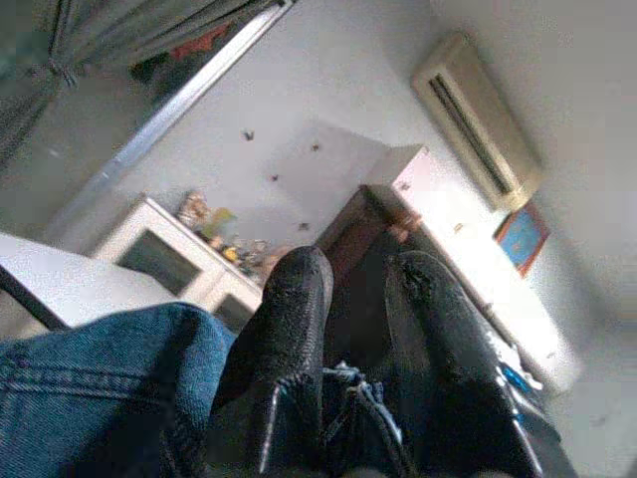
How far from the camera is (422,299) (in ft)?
0.231

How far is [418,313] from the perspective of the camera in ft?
0.230

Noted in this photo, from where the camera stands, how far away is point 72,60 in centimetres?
111.1

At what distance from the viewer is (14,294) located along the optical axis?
557 millimetres

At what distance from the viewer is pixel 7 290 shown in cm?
55.9

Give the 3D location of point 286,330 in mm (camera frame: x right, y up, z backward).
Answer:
(-6, -15, -65)

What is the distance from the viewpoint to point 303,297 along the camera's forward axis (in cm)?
7.1

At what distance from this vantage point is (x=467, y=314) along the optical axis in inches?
2.58

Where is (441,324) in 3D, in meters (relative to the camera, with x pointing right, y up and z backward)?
(0.019, -0.014, -0.065)

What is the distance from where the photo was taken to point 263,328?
0.065 m

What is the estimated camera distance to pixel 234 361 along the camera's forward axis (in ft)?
0.207
